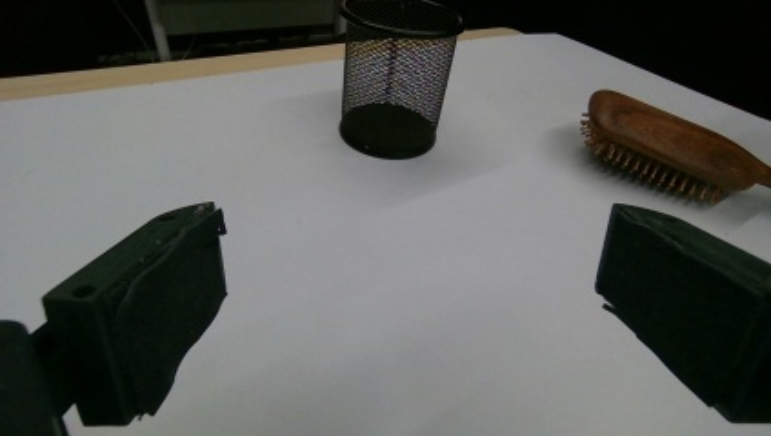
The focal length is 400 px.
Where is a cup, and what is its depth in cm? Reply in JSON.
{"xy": [402, 31], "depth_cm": 24.9}
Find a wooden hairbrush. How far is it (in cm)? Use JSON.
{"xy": [670, 151], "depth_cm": 31.1}
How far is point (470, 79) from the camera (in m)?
0.45
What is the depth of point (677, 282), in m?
0.07
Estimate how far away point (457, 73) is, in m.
0.46
